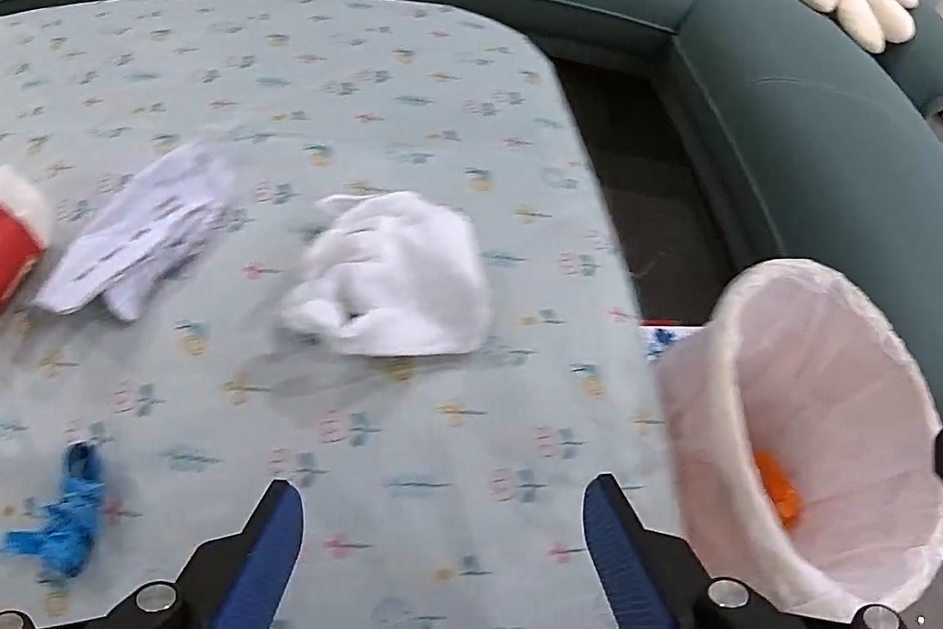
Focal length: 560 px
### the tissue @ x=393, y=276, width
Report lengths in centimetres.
8.6 cm

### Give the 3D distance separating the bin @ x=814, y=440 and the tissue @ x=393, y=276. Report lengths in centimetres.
39.9 cm

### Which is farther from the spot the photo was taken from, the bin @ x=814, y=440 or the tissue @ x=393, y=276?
the bin

